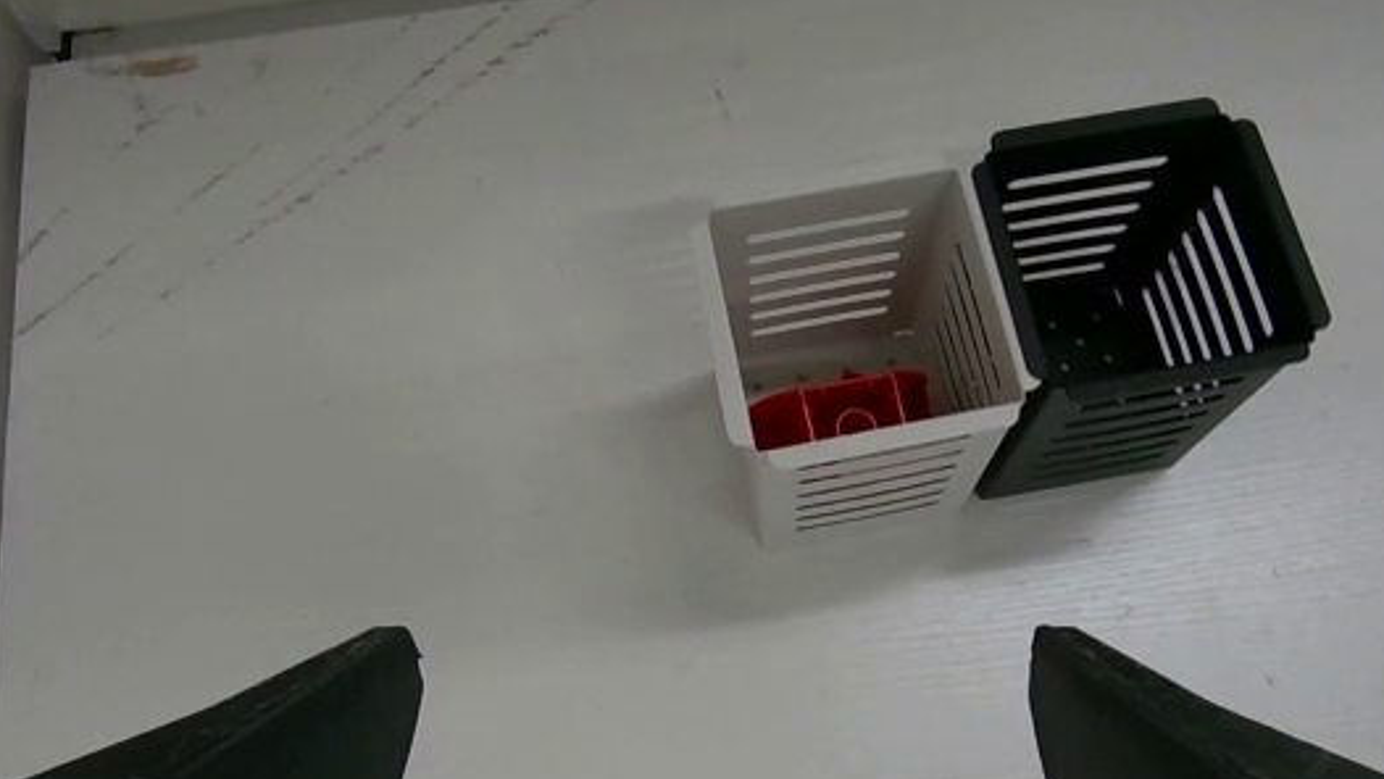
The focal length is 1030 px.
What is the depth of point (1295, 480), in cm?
37.9
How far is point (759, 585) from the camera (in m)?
0.373
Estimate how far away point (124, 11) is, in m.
0.459
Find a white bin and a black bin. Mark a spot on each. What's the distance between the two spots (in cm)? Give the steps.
White bin: pixel (864, 272), depth ≈ 34.6 cm
Black bin: pixel (1156, 269), depth ≈ 36.2 cm
Difference across the image ≈ 10.5 cm
Depth difference = 36.2 - 34.6 = 1.6 cm
Distance = √(difference across the image² + depth difference²) = √(10.5² + 1.6²) = 10.6 cm
